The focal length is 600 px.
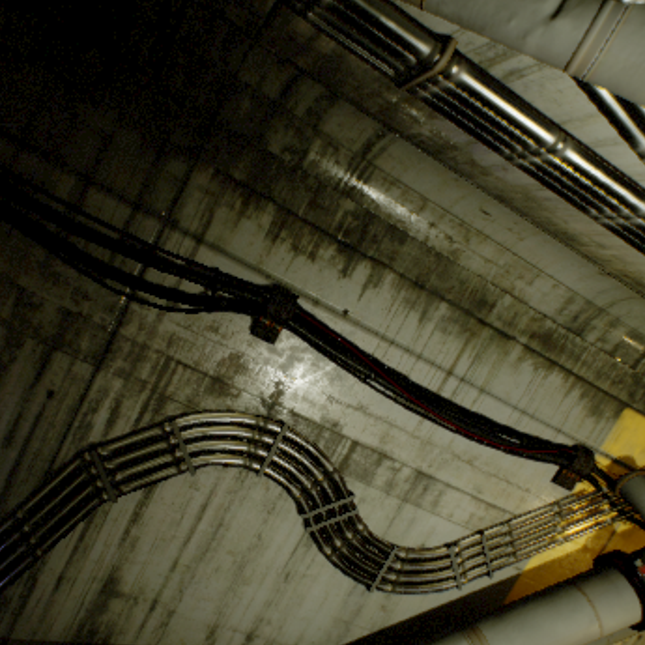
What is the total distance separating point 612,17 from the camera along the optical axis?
1.74 metres

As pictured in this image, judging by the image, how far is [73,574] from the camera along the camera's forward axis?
4239 millimetres

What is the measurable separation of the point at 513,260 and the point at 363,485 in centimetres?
209

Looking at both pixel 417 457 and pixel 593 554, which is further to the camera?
pixel 593 554

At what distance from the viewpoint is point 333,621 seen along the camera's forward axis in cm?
493

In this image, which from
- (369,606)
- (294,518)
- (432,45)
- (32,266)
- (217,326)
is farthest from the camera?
(369,606)

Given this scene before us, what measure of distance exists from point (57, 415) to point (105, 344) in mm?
619

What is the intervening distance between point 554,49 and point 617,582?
4.58 metres

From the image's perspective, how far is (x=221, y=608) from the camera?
4.62 metres

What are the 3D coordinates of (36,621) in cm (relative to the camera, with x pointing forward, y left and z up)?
(421, 220, -230)

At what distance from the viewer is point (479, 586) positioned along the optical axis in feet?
17.3

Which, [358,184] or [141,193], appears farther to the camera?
[358,184]

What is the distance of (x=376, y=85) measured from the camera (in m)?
3.42

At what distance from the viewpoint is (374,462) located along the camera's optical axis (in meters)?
4.80

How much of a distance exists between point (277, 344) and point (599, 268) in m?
2.39

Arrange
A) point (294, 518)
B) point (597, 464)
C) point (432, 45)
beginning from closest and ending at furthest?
1. point (432, 45)
2. point (294, 518)
3. point (597, 464)

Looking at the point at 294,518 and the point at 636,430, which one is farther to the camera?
the point at 636,430

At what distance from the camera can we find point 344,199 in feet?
14.4

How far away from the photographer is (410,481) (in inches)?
193

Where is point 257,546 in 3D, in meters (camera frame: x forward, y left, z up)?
(4.62, 0.53, -1.81)

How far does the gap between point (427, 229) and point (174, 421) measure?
7.60 feet

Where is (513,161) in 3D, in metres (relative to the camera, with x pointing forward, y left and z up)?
(3.18, -0.94, 0.78)

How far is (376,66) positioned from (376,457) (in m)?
2.94
